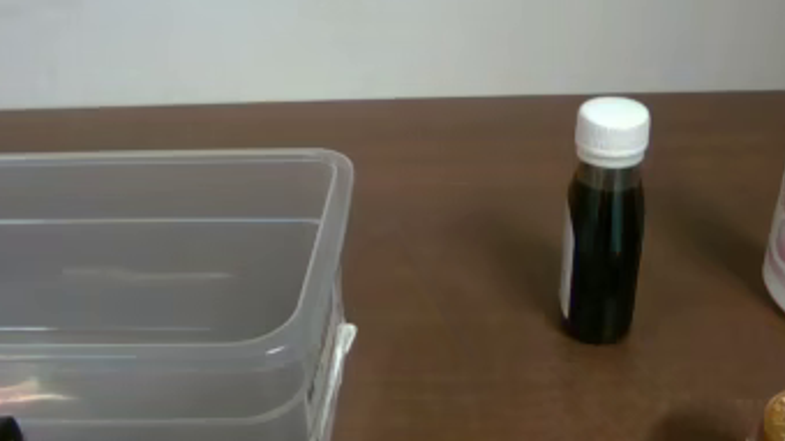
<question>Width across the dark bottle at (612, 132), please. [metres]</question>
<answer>roughly 0.033 metres</answer>
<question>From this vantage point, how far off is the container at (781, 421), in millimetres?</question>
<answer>roughly 247 millimetres</answer>
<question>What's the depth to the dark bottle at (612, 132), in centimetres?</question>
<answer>roughly 30.8 centimetres</answer>
